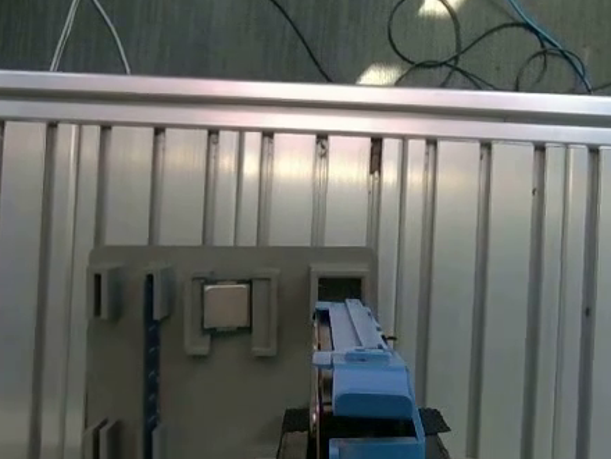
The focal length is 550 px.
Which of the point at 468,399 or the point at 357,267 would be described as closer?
the point at 357,267

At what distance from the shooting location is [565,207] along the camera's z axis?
39.9 cm

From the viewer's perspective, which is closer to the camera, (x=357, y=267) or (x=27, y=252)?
(x=357, y=267)

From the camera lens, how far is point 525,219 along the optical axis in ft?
1.308

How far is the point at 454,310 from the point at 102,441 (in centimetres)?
26.1

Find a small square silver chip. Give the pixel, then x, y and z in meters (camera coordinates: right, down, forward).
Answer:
(225,303), at (-0.055, 0.052, 0.386)

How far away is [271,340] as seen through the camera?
1.264 feet

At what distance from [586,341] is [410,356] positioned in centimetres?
13.2

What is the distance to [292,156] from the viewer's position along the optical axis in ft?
1.328

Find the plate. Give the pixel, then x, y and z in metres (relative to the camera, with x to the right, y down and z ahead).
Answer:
(231, 411), at (-0.053, 0.129, 0.395)

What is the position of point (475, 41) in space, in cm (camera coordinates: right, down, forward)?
(38.9, -43.0, 123.7)

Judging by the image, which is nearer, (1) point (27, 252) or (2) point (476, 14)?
(1) point (27, 252)

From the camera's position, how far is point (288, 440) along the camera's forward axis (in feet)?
0.450

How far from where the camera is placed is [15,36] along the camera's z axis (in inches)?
50.22

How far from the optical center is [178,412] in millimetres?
396

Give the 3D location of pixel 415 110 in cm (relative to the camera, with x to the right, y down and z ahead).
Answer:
(8.1, -8.7, 40.1)

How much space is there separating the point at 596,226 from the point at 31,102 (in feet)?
1.403

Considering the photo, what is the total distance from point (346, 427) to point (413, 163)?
0.297 metres

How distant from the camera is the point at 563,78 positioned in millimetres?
1232

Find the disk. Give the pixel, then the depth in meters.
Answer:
(361, 404), 0.128 meters
